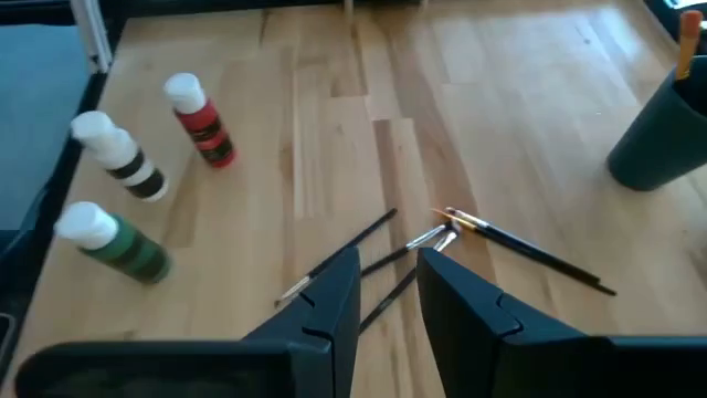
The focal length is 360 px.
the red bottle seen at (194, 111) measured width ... 3.0 cm.
